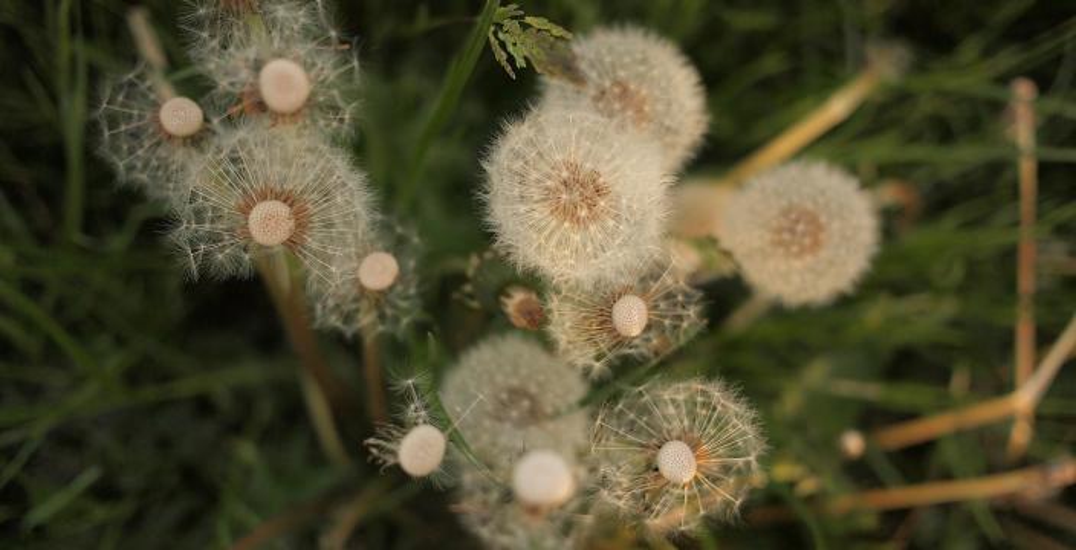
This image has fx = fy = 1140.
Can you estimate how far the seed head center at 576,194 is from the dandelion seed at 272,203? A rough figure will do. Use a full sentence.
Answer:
The Euclidean distance from the dandelion seed at 272,203 to the seed head center at 576,194 measures 7 cm.
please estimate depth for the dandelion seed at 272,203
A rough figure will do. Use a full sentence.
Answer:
The camera is separated from the dandelion seed at 272,203 by 24 cm.
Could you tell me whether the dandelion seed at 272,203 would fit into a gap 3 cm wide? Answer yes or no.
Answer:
no
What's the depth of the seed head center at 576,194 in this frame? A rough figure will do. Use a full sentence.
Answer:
The seed head center at 576,194 appears at a camera distance of 25 cm.
